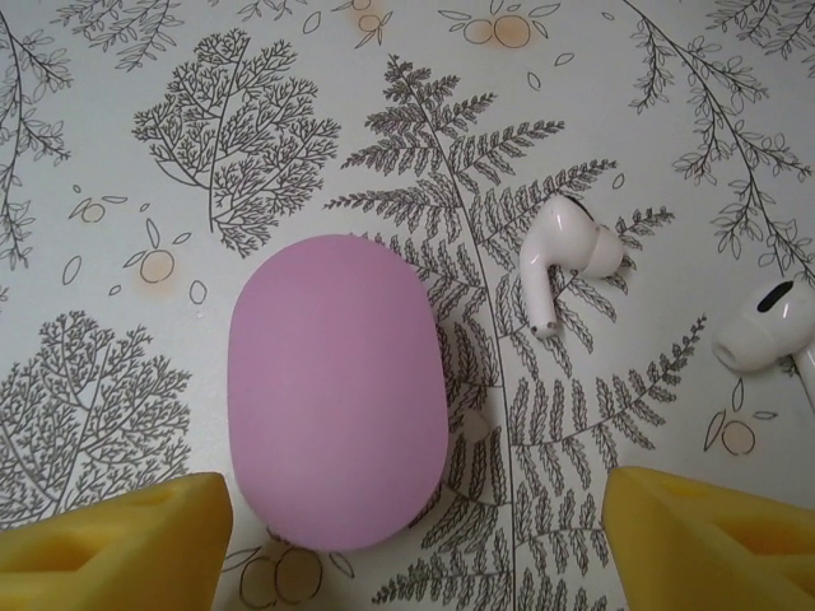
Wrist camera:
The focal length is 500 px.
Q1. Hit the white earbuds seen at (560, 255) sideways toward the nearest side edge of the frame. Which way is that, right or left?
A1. right

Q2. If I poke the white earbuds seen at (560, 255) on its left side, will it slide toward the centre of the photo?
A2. no

